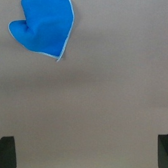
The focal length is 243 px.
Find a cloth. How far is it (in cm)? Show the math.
Position in the image: (45, 24)
Opposite edges: (21, 4), (73, 22)
Apparent size = √((73 − 21)² + (22 − 4)²) = 55 px
Physical size ≈ 12.6 cm
Distance = focal length × physical size ÷ apparent size = 243 × 12.6 ÷ 55 = 55.7 cm
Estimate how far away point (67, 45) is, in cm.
61.7
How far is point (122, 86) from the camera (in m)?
0.64
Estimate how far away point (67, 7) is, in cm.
58.5
